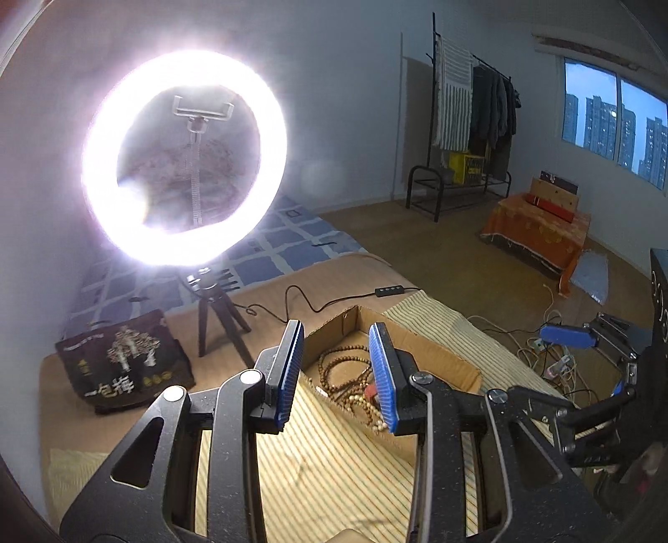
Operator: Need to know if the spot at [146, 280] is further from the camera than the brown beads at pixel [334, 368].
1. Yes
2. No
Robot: 1
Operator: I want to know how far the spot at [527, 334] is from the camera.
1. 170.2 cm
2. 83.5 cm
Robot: 2
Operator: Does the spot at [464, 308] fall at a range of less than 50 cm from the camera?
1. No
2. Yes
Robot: 1
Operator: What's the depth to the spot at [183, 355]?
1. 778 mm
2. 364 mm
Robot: 2
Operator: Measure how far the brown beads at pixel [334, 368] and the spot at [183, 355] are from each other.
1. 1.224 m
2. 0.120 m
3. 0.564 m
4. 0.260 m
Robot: 4
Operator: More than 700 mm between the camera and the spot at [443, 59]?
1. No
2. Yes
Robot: 2
